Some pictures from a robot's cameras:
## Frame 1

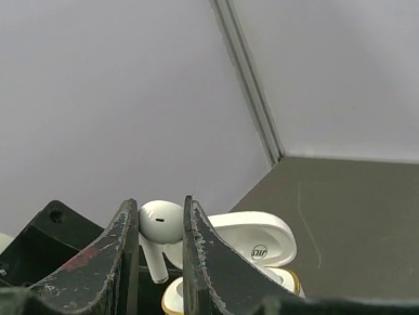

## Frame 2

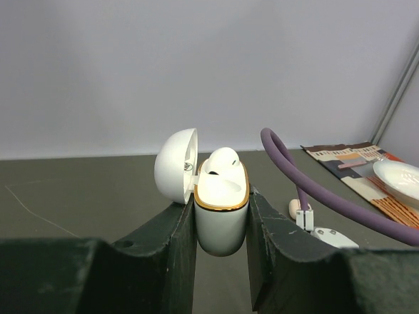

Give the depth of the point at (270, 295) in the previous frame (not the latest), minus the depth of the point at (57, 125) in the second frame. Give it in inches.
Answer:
-20.3 inches.
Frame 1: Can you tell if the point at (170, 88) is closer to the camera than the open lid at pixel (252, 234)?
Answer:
No.
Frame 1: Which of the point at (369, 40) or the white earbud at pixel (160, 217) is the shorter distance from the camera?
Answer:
The white earbud at pixel (160, 217).
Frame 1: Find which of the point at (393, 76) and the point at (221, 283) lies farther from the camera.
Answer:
The point at (393, 76).
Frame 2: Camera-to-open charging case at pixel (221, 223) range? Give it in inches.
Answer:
4.2 inches.
